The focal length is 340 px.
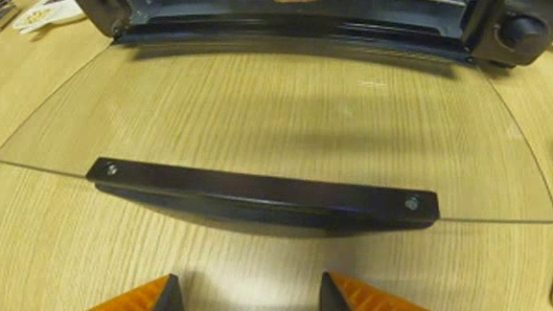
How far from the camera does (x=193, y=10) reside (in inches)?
9.63

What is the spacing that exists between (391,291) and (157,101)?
0.673ft

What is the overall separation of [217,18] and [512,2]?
0.700ft

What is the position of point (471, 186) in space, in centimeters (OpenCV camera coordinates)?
(11.6, 2.0, 18.0)

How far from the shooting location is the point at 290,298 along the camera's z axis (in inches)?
6.15

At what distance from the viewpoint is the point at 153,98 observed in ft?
0.77

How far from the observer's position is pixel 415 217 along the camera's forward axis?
14.7 centimetres

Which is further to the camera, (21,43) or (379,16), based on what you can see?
(21,43)

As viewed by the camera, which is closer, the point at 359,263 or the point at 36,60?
the point at 359,263

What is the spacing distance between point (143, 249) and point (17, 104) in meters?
0.23

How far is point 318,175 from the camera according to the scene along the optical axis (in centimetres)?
18.9

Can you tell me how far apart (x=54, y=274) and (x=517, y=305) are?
27.1cm

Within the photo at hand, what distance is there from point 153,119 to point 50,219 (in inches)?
4.21

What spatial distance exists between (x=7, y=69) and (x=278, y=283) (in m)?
0.40

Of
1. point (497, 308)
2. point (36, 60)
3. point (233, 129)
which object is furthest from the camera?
point (36, 60)

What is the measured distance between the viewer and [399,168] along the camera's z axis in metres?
0.19

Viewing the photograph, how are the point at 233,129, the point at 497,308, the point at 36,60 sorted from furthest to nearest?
the point at 36,60 > the point at 233,129 > the point at 497,308

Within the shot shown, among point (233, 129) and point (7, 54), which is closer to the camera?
point (233, 129)

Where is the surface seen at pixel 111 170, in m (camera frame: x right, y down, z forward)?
(-0.088, 0.009, 0.168)

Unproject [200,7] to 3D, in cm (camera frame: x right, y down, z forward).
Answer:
(-5.8, -13.4, 24.2)

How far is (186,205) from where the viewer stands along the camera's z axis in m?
0.17

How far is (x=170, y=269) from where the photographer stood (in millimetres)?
169

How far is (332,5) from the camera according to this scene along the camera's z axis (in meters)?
0.23
